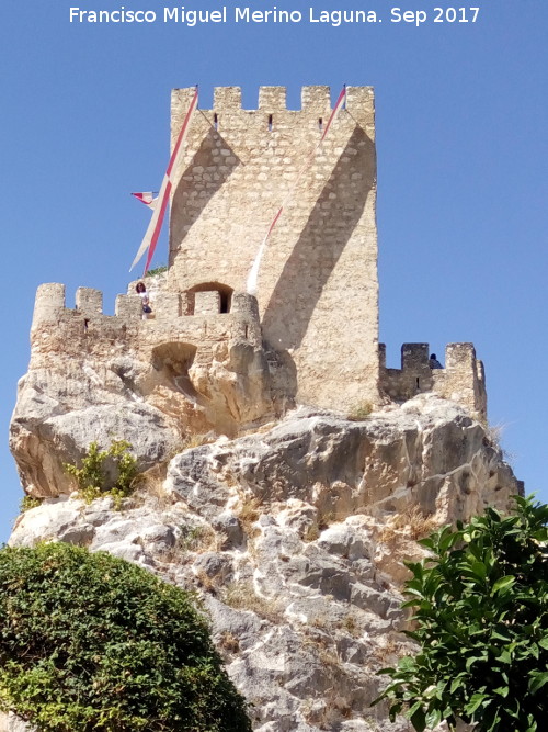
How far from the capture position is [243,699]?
2130cm

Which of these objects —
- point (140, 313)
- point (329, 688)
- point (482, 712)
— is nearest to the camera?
point (482, 712)

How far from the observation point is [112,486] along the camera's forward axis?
2642cm

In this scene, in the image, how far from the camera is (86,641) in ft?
66.0

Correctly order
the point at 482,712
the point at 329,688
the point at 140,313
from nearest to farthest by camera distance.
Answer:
the point at 482,712 → the point at 329,688 → the point at 140,313

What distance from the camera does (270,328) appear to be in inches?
1109

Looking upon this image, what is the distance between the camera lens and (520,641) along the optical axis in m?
18.2

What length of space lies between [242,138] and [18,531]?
8.65m

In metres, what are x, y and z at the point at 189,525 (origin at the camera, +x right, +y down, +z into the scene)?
(-1.39, 2.61, 25.59)

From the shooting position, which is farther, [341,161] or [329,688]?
[341,161]

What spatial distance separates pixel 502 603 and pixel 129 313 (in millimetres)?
11550

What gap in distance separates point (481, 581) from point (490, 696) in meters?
1.35

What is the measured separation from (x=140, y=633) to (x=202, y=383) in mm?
7485

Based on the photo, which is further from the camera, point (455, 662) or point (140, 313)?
point (140, 313)

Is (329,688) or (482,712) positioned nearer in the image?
(482,712)

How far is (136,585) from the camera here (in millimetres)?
20922

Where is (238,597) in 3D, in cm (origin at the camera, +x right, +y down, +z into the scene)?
(-56, 364, 2453)

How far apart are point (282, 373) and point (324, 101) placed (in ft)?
18.2

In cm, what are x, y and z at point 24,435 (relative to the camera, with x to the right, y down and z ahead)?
(-426, 118, 2664)

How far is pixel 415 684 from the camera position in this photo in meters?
19.0

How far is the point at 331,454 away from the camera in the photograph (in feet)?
86.5

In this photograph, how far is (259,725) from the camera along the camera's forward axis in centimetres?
2275

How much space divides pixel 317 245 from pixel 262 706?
9.31 meters
